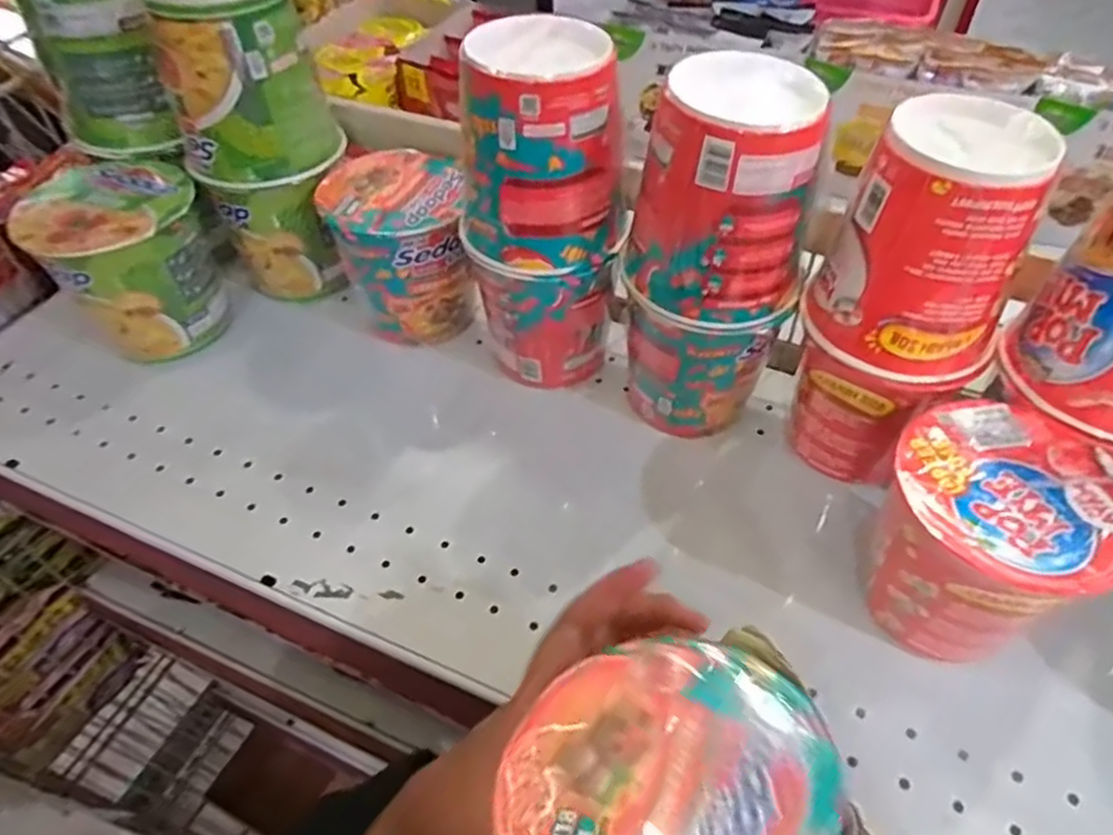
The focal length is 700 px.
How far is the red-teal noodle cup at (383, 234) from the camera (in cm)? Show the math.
Endpoints: (399, 148), (399, 343)
Real size ~ 14.3 cm
Apparent size = 343 - 148 = 195 px
Distance = focal length * real size / apparent size = 700 * 14.3 / 195 = 51.3 cm
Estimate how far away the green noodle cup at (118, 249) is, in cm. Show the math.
Endpoints: (15, 245), (215, 245)
Real size ~ 14.1 cm
Apparent size = 215 - 15 = 200 px
Distance = focal length * real size / apparent size = 700 * 14.1 / 200 = 49.4 cm
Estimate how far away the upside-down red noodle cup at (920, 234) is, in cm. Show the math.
Endpoints: (986, 96), (875, 368)
Real size ~ 14.7 cm
Apparent size = sqrt((986 - 875)**2 + (368 - 96)**2) = 294 px
Distance = focal length * real size / apparent size = 700 * 14.7 / 294 = 35.0 cm
